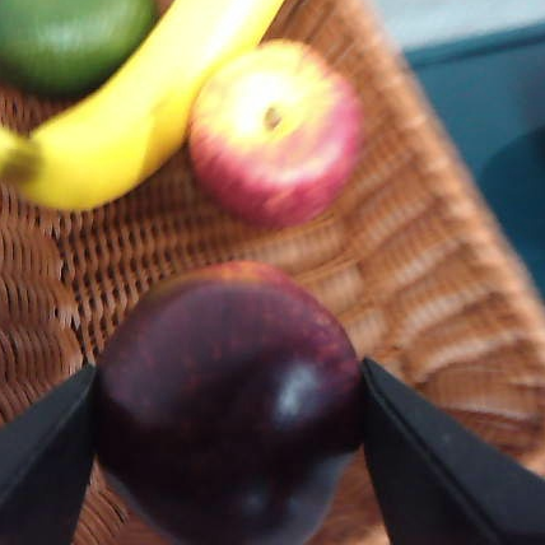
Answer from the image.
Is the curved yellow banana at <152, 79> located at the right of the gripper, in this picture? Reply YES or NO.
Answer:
NO
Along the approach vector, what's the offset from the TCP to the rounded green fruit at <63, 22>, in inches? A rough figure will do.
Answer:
about 6 in
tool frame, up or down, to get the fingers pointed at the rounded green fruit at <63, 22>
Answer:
up
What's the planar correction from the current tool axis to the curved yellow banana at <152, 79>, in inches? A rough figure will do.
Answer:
left 1 in; up 2 in
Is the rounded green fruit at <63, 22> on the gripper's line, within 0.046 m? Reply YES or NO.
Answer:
NO
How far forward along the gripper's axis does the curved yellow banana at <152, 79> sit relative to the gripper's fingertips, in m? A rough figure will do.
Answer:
about 0.14 m
